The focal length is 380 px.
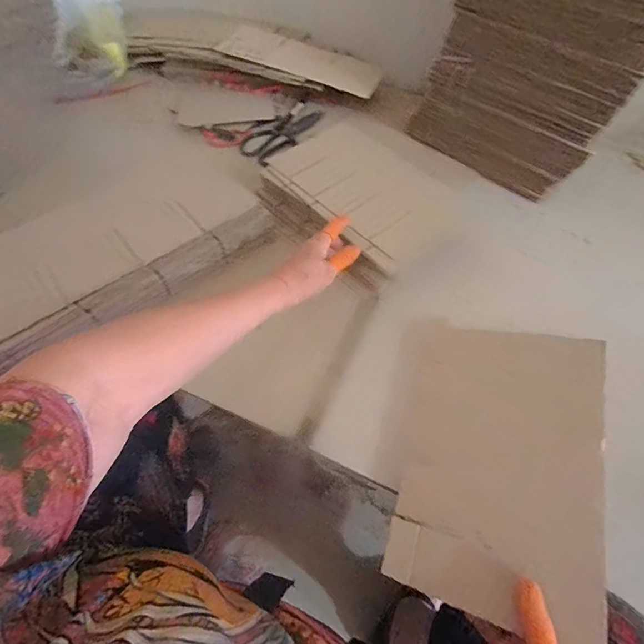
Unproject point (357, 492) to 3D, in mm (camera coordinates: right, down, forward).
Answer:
(72, 341, 755)

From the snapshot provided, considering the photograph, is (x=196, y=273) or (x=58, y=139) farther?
(x=58, y=139)

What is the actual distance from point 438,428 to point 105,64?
2.926ft

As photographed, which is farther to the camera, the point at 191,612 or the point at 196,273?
the point at 196,273

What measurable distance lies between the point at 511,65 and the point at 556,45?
62 mm

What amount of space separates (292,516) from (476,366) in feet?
1.697

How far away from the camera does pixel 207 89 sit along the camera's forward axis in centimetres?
78.0

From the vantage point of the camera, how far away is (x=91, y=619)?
196 mm

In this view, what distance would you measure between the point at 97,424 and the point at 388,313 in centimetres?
36.6

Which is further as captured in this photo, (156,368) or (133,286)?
(133,286)

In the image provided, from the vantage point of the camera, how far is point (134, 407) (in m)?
0.293

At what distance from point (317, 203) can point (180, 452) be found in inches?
15.07

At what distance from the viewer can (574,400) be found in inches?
15.07

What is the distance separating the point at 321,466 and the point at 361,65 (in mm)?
849

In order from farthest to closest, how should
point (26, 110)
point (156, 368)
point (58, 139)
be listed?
point (58, 139) → point (26, 110) → point (156, 368)

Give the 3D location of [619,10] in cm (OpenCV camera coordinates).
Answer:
(36.5, -38.2, 46.2)

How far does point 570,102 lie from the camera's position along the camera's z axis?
544 mm

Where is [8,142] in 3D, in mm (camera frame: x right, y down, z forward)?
(-521, -298, 625)

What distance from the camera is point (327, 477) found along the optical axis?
0.787 meters

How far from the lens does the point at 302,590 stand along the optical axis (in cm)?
68.7

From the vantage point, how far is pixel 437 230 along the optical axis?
559mm

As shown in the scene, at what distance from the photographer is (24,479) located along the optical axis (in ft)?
0.640

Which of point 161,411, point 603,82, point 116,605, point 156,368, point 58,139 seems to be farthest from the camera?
point 58,139
